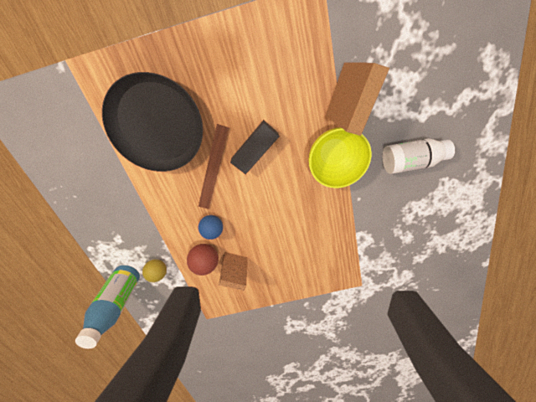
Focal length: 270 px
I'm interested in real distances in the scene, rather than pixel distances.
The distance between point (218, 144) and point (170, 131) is 7 centimetres.
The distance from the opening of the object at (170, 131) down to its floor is 2 centimetres.
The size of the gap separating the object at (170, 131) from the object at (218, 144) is 2 centimetres.
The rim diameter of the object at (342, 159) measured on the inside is 9 centimetres.
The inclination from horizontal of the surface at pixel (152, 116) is 0 degrees.
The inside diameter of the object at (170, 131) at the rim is 14 centimetres.
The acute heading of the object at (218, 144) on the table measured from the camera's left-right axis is 72 degrees.
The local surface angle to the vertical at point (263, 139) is 90 degrees.
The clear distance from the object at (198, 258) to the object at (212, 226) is 2 centimetres.
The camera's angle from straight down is 28 degrees.
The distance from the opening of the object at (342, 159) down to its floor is 4 centimetres.
